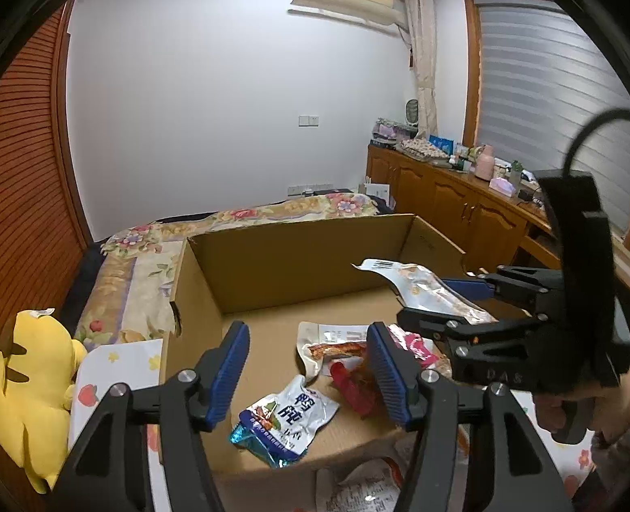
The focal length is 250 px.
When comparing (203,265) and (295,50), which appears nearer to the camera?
(203,265)

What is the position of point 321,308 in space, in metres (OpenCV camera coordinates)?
(0.010, 0.073, 0.342)

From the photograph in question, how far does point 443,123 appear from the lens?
1.660 m

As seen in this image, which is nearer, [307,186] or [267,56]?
[267,56]

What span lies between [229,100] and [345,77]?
94.9 centimetres

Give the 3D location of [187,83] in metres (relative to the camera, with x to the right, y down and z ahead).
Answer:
(-0.885, -1.225, 1.270)

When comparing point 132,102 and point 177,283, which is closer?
point 177,283

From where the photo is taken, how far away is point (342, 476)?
15.8 centimetres

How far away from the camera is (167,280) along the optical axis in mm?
763

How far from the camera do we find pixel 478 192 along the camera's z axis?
3.880 ft

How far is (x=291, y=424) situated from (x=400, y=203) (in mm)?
1923

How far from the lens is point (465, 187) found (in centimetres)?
126.5

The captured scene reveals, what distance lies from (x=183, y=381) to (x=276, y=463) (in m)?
0.161

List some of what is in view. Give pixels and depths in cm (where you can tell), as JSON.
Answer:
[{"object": "red packet", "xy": [352, 383], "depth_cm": 22.7}, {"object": "white-and-orange snack pouch", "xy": [425, 286], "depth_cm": 17.7}, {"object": "flowered sheet", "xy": [121, 371], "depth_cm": 21.6}, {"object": "yellow plush toy", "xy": [31, 391]}, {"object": "white-and-blue snack packet", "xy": [289, 416], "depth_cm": 19.2}, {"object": "floral quilt", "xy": [238, 221]}]

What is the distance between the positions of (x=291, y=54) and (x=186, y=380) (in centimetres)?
207.7

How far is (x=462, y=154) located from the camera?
151.6 centimetres

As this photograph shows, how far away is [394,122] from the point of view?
73.30 inches

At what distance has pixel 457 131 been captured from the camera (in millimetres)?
1563
